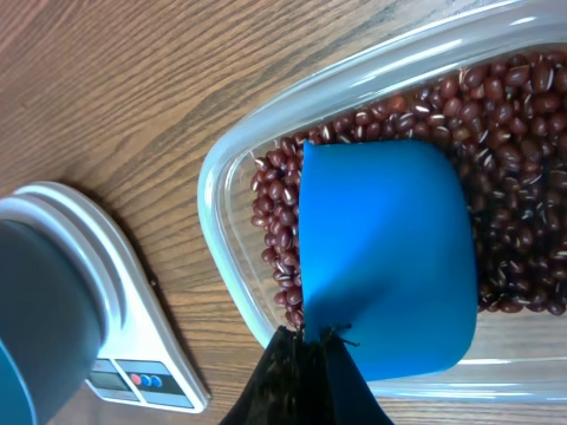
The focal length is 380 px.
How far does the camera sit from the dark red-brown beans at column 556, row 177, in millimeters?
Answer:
112 millimeters
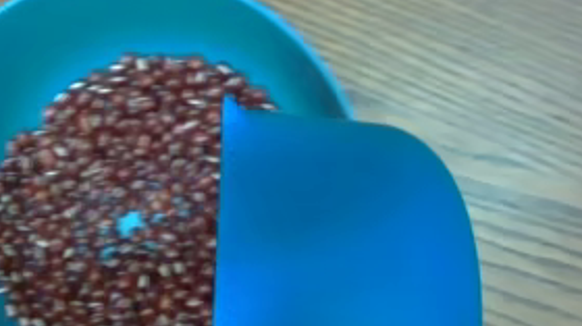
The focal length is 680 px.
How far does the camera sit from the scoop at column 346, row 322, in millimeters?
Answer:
105 millimeters
